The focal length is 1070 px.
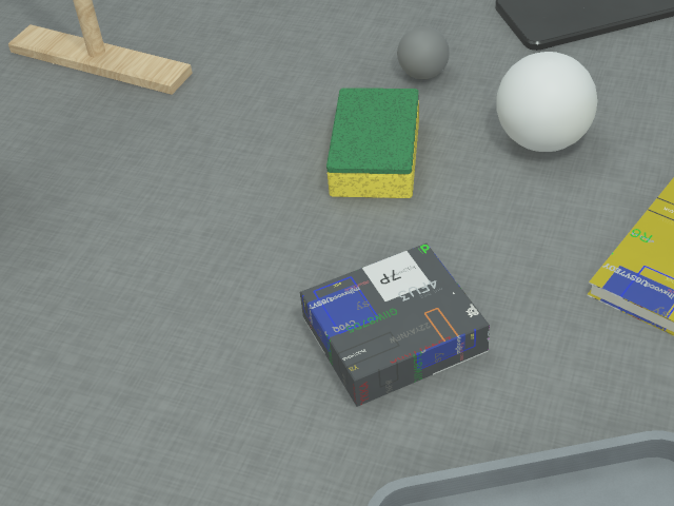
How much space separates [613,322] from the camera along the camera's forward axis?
2.122ft

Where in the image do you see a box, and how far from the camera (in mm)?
[394,323], 625 mm

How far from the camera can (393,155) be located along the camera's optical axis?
0.725 m

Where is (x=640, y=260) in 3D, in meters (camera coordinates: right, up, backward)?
(0.188, -0.005, -0.664)

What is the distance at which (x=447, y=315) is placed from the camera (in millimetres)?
626

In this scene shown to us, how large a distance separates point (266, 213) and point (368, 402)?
0.176 metres

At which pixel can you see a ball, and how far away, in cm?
(547,101), 71.1 cm

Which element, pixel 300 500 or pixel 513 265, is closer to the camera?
pixel 300 500

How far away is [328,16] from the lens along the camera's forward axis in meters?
0.900

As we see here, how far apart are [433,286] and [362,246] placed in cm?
8.0

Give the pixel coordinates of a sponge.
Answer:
[374, 143]

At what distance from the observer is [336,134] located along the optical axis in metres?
0.745

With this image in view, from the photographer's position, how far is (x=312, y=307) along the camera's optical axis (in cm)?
63.8

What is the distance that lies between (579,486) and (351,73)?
1.309 ft

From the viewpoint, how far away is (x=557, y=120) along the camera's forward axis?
715mm

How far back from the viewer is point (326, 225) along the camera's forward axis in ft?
2.373

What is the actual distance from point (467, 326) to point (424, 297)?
0.033 meters

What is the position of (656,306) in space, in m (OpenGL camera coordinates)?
(0.190, -0.032, -0.637)
